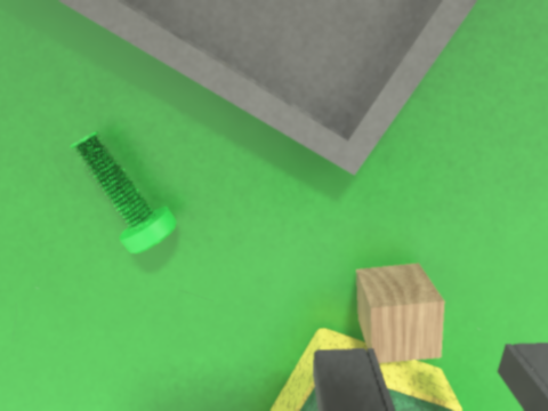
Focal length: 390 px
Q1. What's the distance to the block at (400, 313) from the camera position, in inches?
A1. 5.1 inches

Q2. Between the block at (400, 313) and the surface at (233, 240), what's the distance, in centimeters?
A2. 6.4 centimeters

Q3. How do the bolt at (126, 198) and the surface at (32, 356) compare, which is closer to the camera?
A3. The bolt at (126, 198)

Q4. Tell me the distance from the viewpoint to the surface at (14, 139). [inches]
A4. 5.2 inches

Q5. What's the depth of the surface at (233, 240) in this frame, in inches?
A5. 5.8 inches

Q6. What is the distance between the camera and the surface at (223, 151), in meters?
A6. 0.133 meters

